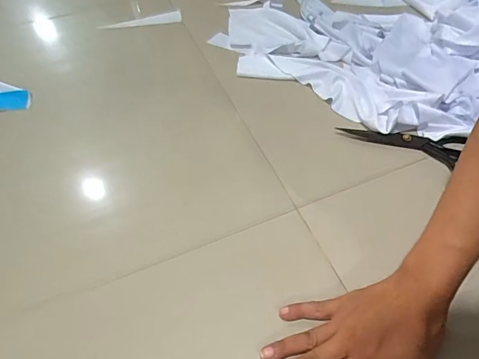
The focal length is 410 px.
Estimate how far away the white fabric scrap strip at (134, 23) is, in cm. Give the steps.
Edges: (98, 27), (182, 17)
Actual size ≈ 16.4 cm
Size in pixels = sqrt((182 - 98)^2 + (27 - 17)^2) = 85 px
Distance from the camera = focal length * actual size / size in pixels = 410 * 16.4 / 85 = 79.1 cm
